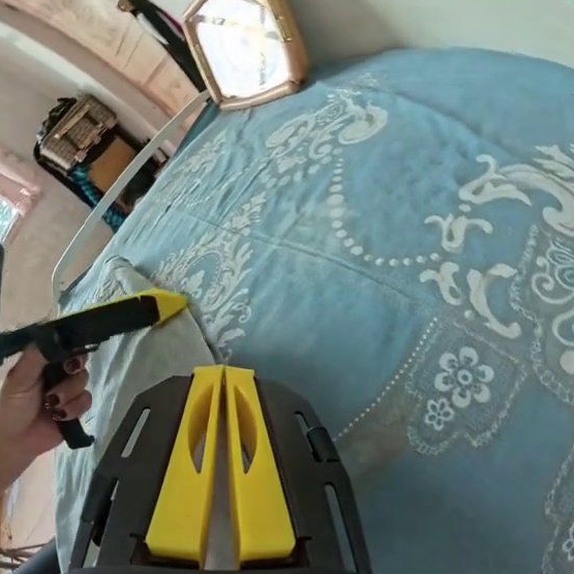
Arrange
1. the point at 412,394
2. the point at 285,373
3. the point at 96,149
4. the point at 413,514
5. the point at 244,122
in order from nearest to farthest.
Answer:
the point at 413,514, the point at 412,394, the point at 285,373, the point at 244,122, the point at 96,149

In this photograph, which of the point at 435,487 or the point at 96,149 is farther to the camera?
the point at 96,149

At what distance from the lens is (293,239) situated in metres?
0.336

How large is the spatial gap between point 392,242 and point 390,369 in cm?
11.9

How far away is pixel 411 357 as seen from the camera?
193 millimetres

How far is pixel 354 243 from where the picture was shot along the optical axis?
0.933 ft

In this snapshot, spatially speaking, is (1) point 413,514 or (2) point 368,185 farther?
(2) point 368,185

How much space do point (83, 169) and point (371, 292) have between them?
2343 millimetres

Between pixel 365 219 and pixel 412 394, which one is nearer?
pixel 412 394

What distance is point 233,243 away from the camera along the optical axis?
0.402m

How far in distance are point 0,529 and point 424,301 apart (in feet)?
13.934

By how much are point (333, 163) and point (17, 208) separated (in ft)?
9.775

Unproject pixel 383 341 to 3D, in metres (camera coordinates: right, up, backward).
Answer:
(0.072, -0.037, -0.210)

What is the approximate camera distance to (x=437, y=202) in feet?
0.861

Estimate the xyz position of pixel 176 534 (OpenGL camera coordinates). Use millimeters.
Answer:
(-22, -53, -44)

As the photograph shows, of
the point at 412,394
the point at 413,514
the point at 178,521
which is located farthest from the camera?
the point at 412,394

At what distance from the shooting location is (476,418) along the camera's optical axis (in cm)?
14.7

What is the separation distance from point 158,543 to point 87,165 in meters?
2.453

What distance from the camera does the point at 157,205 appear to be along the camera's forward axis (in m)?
0.732

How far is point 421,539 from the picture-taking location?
11.5 centimetres

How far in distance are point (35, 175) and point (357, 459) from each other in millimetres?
3150

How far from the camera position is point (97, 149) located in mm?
1808

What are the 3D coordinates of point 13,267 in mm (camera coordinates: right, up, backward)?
(-2571, 414, -2065)
